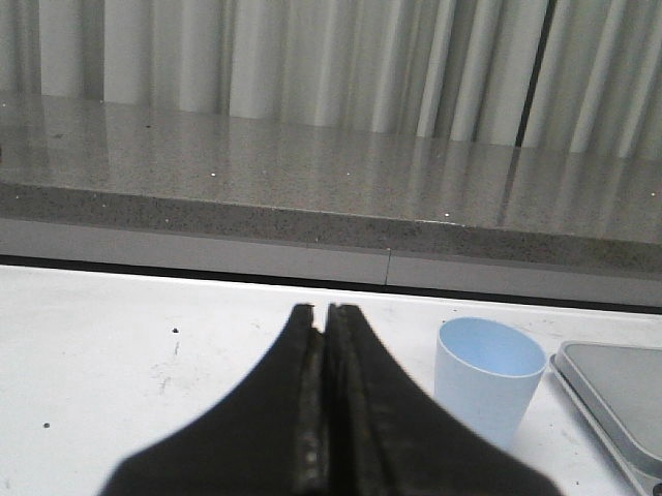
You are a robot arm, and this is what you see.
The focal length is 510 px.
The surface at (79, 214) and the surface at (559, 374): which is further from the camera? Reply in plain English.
In terms of distance to the camera, between the surface at (79, 214) and the surface at (559, 374) the larger belongs to the surface at (79, 214).
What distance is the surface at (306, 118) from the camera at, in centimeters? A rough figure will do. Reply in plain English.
The depth of the surface at (306, 118) is 107 centimeters.
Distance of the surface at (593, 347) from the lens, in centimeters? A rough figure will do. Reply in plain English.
The surface at (593, 347) is at a depth of 47 centimeters.
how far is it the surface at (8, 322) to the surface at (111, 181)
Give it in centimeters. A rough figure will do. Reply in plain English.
The segment joining the surface at (8, 322) and the surface at (111, 181) has a length of 19 centimeters.
